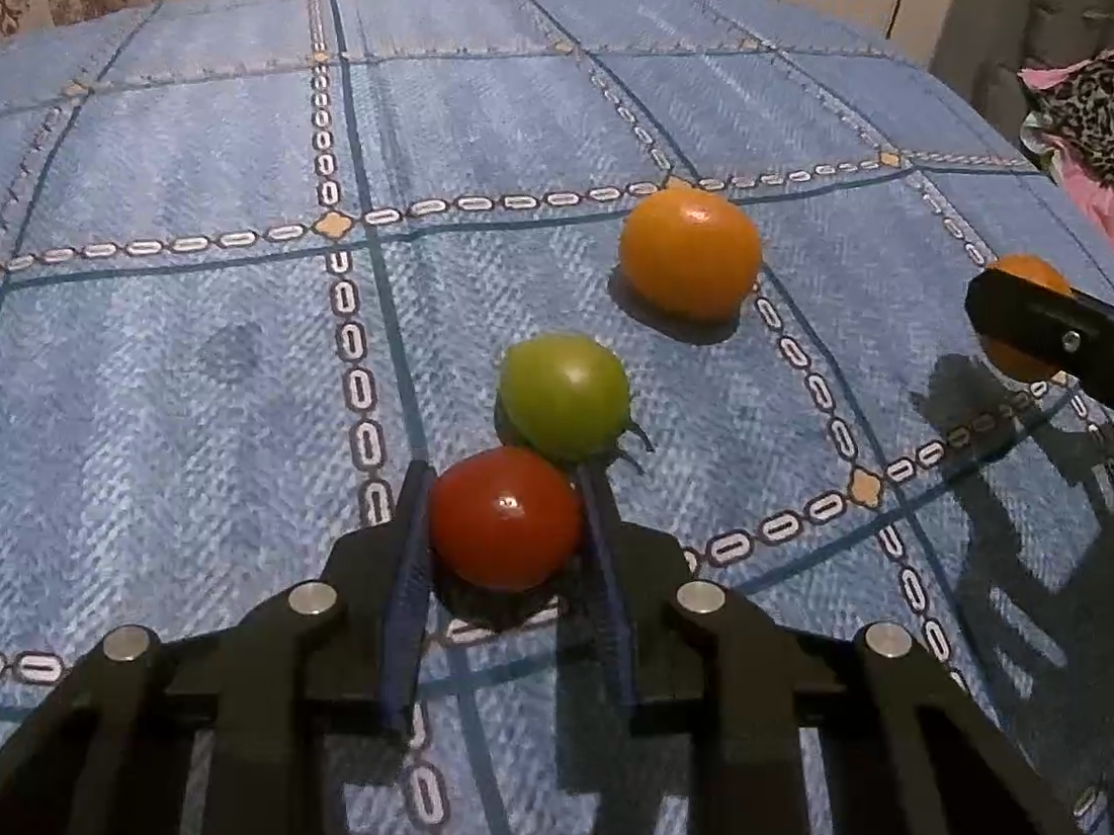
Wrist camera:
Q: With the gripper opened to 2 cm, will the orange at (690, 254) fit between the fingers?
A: Nope.
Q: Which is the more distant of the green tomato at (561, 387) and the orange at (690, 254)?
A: orange
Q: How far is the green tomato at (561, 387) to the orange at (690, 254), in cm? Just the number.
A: 5.8
